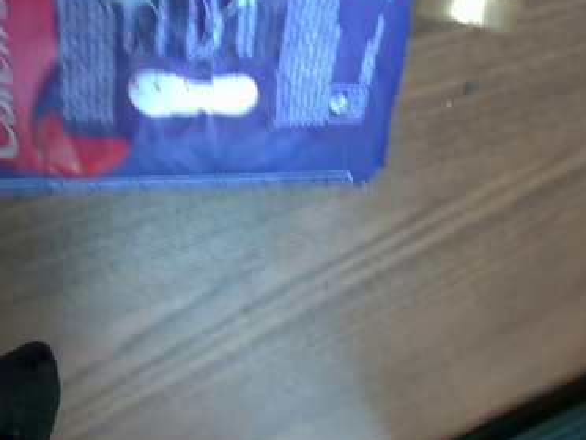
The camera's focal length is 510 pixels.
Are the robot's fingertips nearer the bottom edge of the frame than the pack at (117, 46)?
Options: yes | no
yes

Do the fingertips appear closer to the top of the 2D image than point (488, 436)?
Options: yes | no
yes

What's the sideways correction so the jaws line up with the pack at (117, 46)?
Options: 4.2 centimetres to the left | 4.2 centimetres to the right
4.2 centimetres to the left

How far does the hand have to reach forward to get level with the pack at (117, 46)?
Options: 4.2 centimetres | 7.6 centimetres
4.2 centimetres

